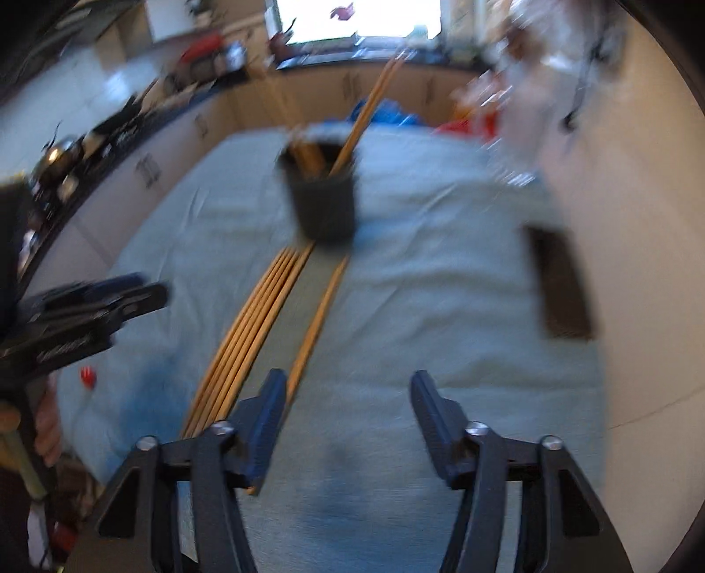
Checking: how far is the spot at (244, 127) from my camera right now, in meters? Estimated at 1.330 meters.
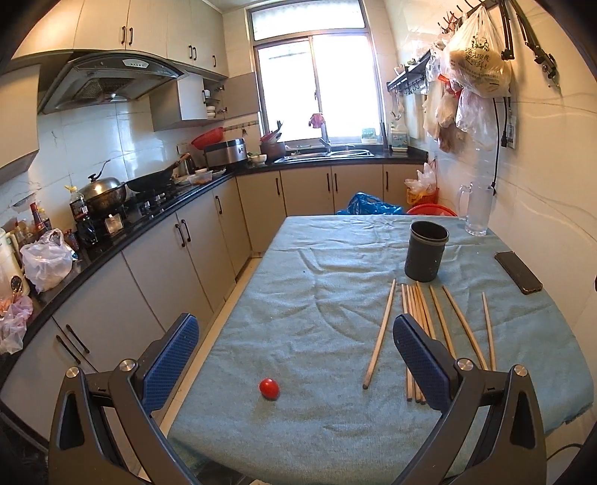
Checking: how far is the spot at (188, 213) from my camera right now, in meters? Estimated at 1.130 meters.
